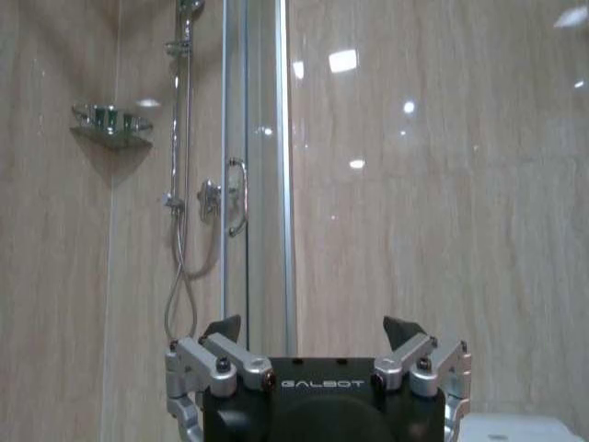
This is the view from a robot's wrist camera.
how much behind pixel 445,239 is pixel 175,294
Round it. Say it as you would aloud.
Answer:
Nineteen centimetres.
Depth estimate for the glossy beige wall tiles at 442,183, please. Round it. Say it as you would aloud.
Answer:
One hundred two centimetres.
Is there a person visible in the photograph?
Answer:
No, there is no person visible in the photograph.
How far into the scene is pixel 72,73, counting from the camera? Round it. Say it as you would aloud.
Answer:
One hundred fourteen centimetres.
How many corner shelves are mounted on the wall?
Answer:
One shelf
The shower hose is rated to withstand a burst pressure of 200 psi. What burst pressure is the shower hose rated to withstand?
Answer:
The shower hose is rated to withstand a burst pressure of 200 psi.
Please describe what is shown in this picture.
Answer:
The picture shows a bathroom shower area with glossy beige walls, a glass screen, a shower rail with a hose and a corner shelf, viewed from behind a black and silver robotic gripper.
